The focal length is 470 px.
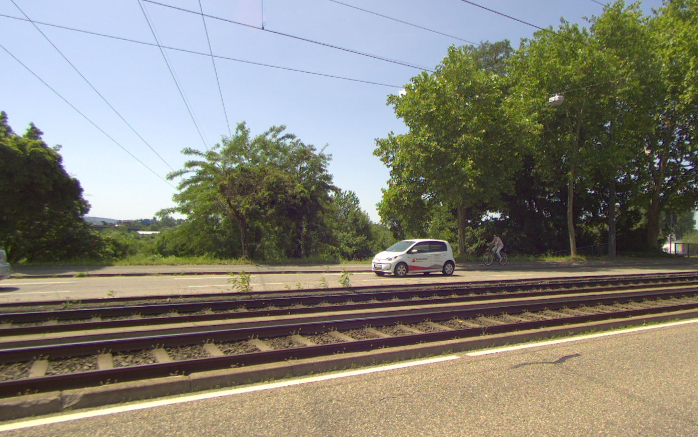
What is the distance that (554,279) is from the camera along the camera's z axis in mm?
15365

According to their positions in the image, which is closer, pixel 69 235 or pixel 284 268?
pixel 284 268

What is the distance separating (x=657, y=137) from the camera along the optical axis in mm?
37424

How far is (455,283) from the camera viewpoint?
13277 mm

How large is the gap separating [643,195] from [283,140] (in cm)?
3230

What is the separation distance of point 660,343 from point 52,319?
31.1ft

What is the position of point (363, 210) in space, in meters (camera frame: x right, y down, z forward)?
(1.99, -0.99, 63.92)

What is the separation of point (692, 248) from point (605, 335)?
147ft

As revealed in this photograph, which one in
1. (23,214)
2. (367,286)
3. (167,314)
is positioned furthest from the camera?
(23,214)

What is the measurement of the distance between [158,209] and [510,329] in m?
31.9

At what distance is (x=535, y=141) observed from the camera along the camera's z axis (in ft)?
102

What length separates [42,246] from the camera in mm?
12949

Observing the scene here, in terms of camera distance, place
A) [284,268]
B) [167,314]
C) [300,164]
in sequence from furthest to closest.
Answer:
[300,164], [284,268], [167,314]

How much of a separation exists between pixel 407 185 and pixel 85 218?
1748 cm

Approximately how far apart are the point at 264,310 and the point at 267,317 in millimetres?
990

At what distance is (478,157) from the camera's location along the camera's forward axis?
85.3 ft

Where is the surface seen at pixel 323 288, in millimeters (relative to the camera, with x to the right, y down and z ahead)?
(-652, 1723, 11914)

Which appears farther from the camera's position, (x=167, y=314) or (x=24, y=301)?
(x=24, y=301)

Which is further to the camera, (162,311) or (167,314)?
(162,311)

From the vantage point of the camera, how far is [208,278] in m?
14.7

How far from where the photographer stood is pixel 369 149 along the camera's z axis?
28.5 m

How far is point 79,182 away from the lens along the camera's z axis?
21.3 m

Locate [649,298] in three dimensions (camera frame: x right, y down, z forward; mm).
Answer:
(7748, 1973, 11924)
